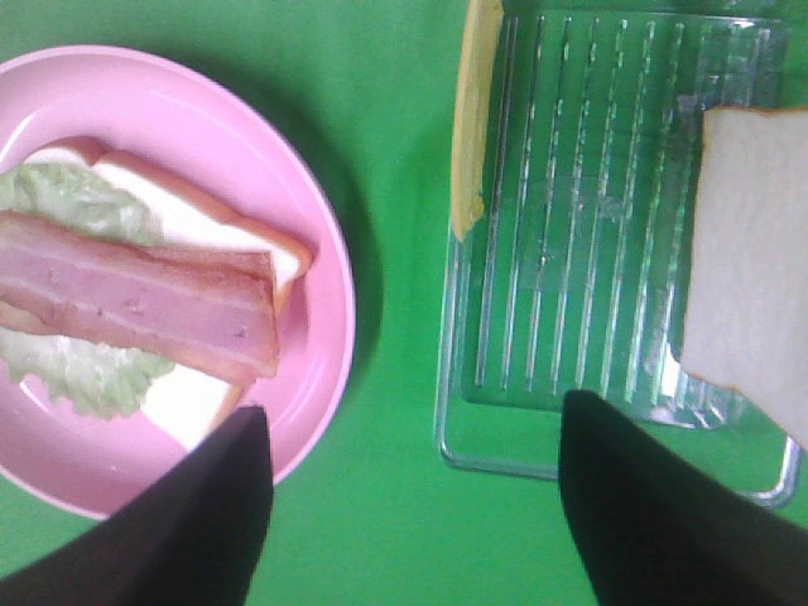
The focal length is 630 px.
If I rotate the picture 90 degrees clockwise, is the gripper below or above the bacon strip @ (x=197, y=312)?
Below

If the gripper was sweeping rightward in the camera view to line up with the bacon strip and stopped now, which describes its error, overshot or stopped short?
Overshot

